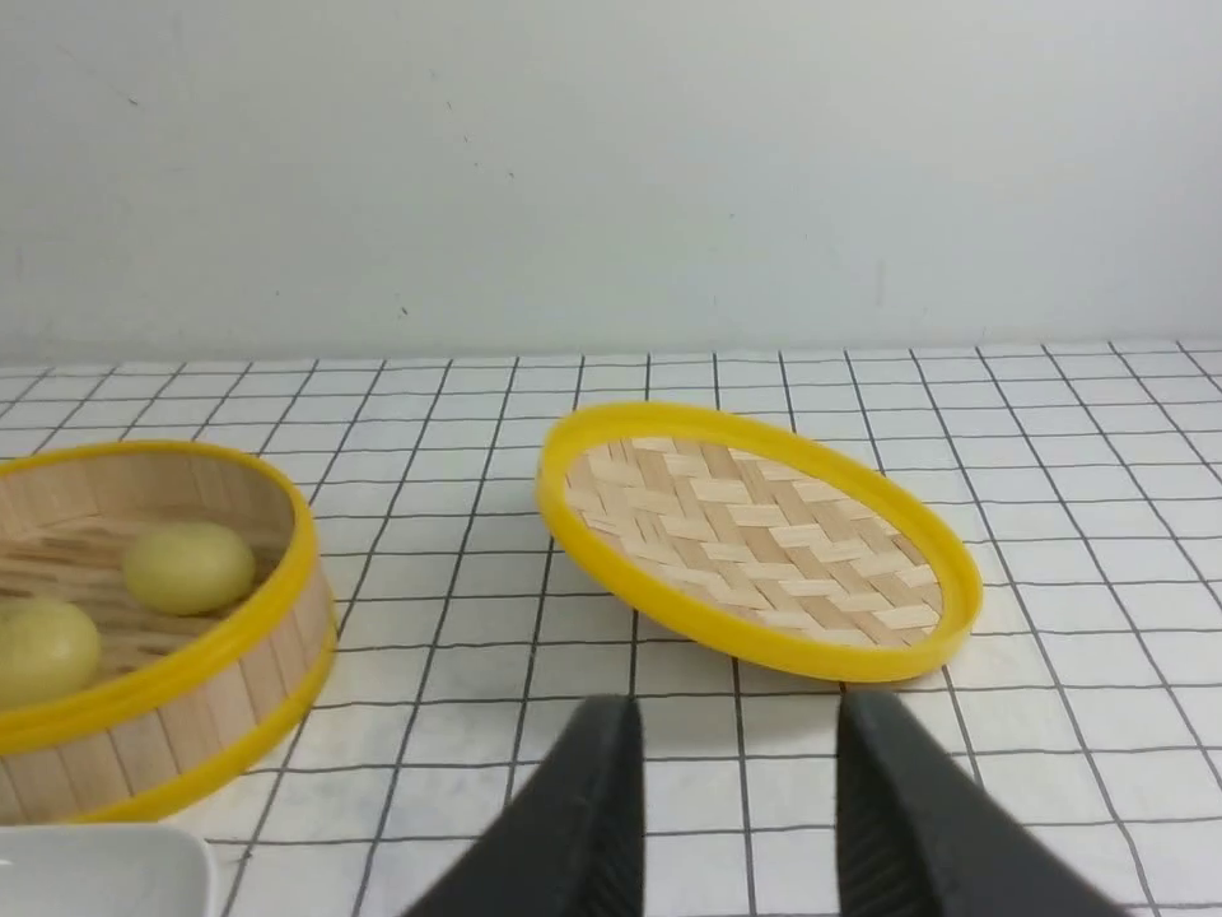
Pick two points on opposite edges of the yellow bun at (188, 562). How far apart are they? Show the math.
Physical size: about 4.2 cm
Edges: (186, 523), (191, 615)
Size in pixels = sqrt((191 - 186)^2 + (615 - 523)^2) = 92 px
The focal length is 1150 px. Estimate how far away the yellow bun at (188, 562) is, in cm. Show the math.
Distance from the camera = focal length * physical size / size in pixels = 1150 * 4.2 / 92 = 52.5 cm
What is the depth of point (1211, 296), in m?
0.805
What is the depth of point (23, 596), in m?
0.545
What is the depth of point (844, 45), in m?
0.716
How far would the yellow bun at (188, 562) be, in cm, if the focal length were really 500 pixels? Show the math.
Distance from the camera = focal length * physical size / size in pixels = 500 * 4.2 / 92 = 22.8 cm
